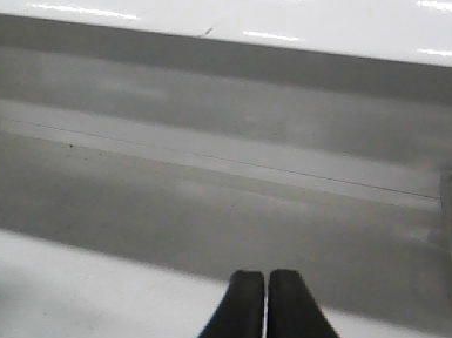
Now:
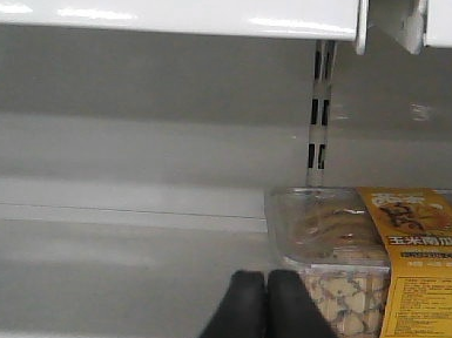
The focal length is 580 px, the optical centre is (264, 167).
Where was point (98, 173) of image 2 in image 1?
[277, 135]
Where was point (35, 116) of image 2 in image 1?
[227, 79]
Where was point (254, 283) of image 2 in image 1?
on the gripper
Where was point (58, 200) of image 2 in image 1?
[239, 156]
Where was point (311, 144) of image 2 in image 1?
out of view
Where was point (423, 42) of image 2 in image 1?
out of view
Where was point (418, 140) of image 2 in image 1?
out of view
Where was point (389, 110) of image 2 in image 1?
out of view
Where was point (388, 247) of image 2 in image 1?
out of view
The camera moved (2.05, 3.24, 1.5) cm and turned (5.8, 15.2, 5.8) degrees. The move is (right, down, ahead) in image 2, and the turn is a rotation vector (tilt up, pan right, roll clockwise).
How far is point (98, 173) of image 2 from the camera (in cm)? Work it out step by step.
In image 1: (277, 135)
Lens distortion: small
Corrected for the turn = (277, 135) rotated by (-5.8, -15.2, -5.8) degrees = (120, 201)
Disparity in y = 201 - 173 = 28 px
Pixels from centre = 201 - 167 = 34 px
Depth = (focal length * move down - pixels from centre * move ahead) / disparity = (580 * 3.24 - 34 * 1.5) / 28 = (1879.2 - 51) / 28 = 1828.2 / 28 = 65.3 cm
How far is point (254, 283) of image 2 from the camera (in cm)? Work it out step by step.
In image 1: it moves with the camera, so can't triangulate
Depth by eye: about 10.9 cm
